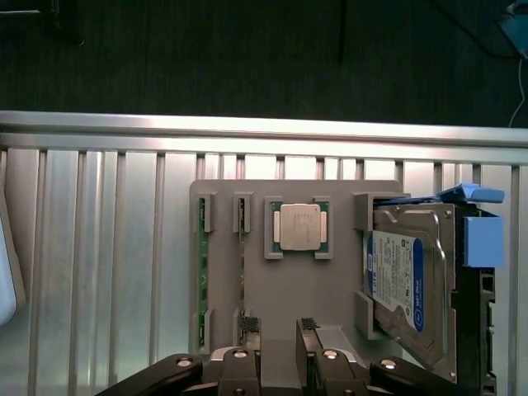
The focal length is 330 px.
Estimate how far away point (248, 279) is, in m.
0.312
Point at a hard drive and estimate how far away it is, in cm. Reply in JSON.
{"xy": [409, 274], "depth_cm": 21.6}
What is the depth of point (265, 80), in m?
1.168
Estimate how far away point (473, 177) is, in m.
0.330
